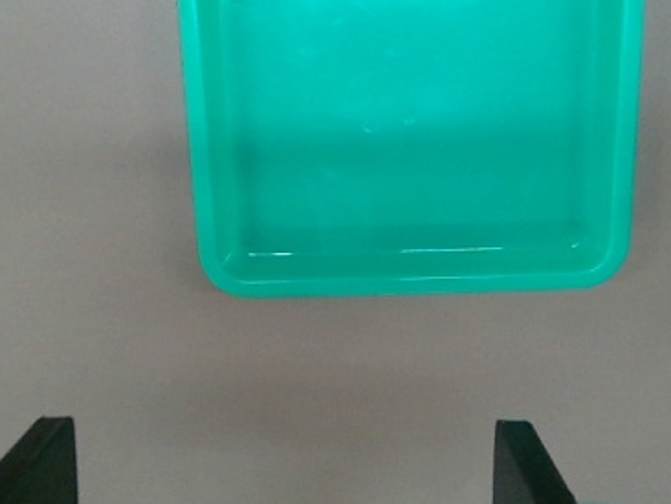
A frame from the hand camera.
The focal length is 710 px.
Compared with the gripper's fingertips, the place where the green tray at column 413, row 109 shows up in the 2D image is higher.
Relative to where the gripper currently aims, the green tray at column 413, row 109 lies 7.2 centimeters to the right and 7.3 centimeters up.
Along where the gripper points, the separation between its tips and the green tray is 39.1 centimeters.
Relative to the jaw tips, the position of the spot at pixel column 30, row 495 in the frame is lower.
